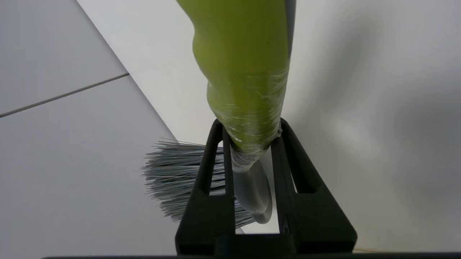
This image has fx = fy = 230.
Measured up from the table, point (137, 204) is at 9.6 centimetres.
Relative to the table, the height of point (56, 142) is 12.9 centimetres.
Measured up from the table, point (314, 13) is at 0.0 centimetres.
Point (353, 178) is 0.0 centimetres above the table.
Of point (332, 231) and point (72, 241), point (72, 241) is higher.
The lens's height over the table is 14.8 centimetres.
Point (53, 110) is 11.2 centimetres above the table.
